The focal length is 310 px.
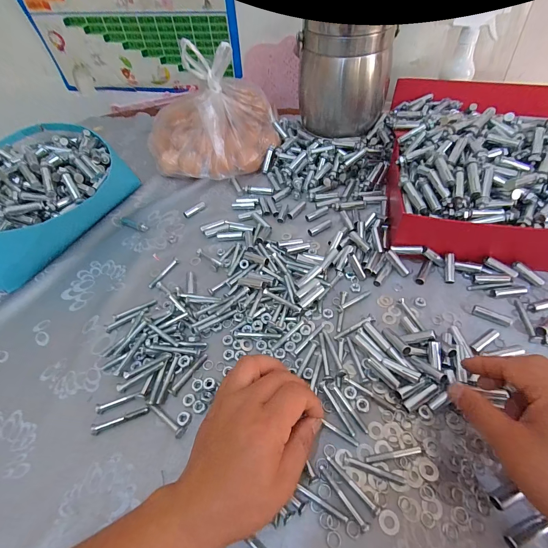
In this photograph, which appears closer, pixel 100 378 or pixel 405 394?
pixel 405 394

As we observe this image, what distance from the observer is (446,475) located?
27.7 centimetres

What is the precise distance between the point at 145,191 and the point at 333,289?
1.302ft

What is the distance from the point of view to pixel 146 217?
0.527 meters

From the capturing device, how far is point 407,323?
0.364m

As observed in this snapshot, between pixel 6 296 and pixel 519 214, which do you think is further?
pixel 6 296

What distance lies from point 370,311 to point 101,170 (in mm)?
438

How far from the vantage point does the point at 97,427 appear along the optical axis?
317 millimetres

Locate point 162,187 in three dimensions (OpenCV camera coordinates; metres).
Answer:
(-0.210, -0.163, 0.587)

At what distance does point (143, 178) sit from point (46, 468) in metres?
0.477

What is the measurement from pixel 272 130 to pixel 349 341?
42.8cm

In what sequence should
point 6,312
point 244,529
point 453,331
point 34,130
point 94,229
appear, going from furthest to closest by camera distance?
point 34,130
point 94,229
point 6,312
point 453,331
point 244,529

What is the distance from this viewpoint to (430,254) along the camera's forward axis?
407 mm

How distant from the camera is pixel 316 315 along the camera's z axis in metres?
0.387

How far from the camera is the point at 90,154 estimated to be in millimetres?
478

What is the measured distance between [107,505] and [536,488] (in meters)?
0.338

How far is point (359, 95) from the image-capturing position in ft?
1.794

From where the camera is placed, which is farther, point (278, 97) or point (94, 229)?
point (278, 97)

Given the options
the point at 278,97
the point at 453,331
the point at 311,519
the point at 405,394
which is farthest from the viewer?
the point at 278,97

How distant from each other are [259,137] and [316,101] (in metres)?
0.119

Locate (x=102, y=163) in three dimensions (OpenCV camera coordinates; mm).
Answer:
(-266, -171, 483)

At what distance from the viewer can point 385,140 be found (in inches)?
21.30

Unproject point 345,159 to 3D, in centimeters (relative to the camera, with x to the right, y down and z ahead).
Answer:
(12.3, -19.7, 53.4)
